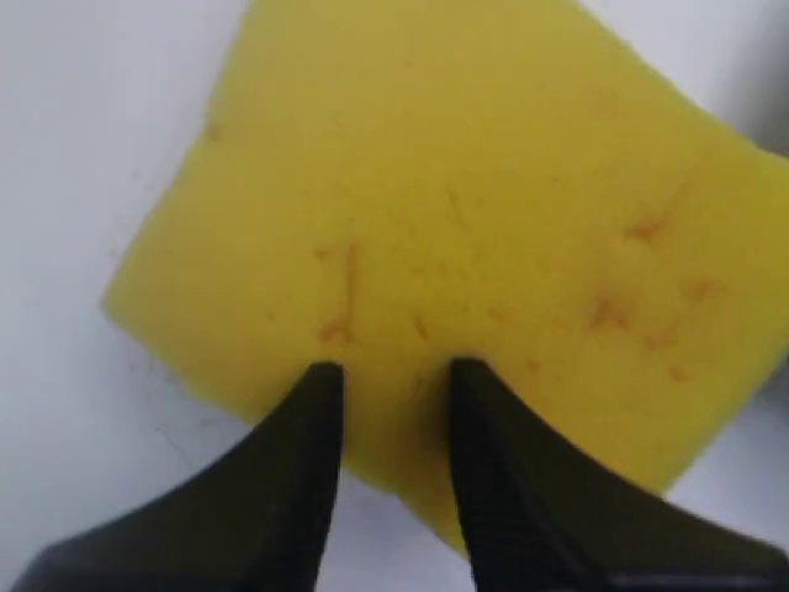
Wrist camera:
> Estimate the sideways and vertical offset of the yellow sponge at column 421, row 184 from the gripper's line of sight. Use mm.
4 millimetres right; 44 millimetres up
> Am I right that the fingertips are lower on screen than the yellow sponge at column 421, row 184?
yes
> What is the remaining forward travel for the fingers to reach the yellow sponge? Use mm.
24 millimetres
